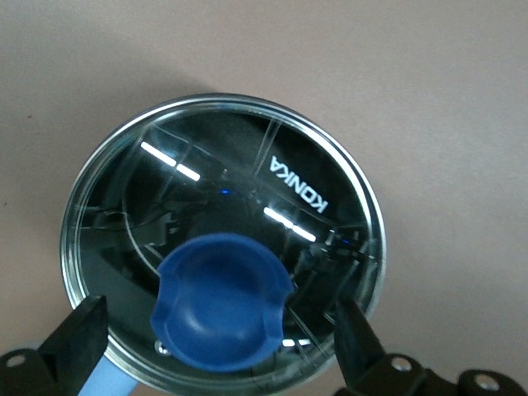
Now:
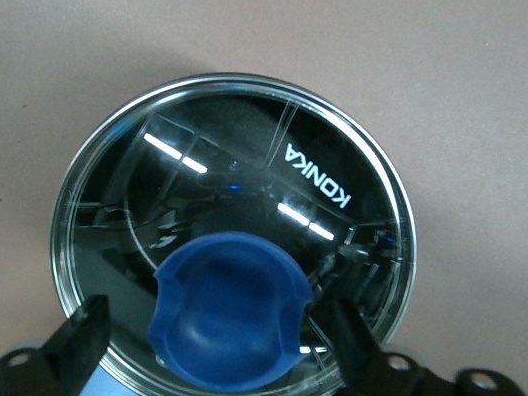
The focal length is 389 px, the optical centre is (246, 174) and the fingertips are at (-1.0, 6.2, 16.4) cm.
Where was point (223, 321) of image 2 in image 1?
[216, 310]
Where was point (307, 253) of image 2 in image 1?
[288, 252]
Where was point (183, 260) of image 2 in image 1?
[182, 257]
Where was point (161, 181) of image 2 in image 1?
[157, 186]
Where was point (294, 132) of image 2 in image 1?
[279, 145]
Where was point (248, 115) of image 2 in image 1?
[238, 127]
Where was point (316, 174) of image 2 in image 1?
[297, 183]
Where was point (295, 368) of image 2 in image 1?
[280, 356]
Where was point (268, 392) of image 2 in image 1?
[255, 377]
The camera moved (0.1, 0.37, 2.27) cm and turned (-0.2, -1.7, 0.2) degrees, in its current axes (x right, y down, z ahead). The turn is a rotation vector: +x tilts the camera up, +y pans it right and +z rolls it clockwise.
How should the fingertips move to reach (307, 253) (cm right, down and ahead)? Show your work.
Same point in image 1: (288, 252)
Lens distortion: small
Corrected for the turn = (288, 252) rotated by (0.2, 1.7, -0.2) degrees = (300, 251)
Disparity in x = 300 - 307 = -7 px, too small to triangulate
Depth by eye ≈ 20.4 cm
Right of the camera = (x - centre x) × depth / focal length = (307 - 246) × 20.4 / 389 = 3.2 cm
Down from the camera = (y - centre y) × depth / focal length = (253 - 174) × 20.4 / 389 = 4.1 cm
Offset = (right, down, depth) - fingertips = (3.2, 4.1, 20.4) - (-1.0, 6.2, 16.4) = (4.2, -2.1, 4.0) cm
Between the fingers? no
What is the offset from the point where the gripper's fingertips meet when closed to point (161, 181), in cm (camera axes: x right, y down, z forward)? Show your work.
Same point in image 1: (157, 186)
Lens distortion: small
Corrected for the turn = (157, 186) rotated by (0.2, 1.7, -0.2) degrees = (169, 185)
Disparity in x = 169 - 161 = 8 px, too small to triangulate
Depth by eye ≈ 19.8 cm
Right of the camera = (x - centre x) × depth / focal length = (161 - 246) × 19.8 / 389 = -4.3 cm
Down from the camera = (y - centre y) × depth / focal length = (181 - 174) × 19.8 / 389 = 0.4 cm
Offset = (right, down, depth) - fingertips = (-4.3, 0.4, 19.8) - (-1.0, 6.2, 16.4) = (-3.3, -5.8, 3.4) cm
Between the fingers? no
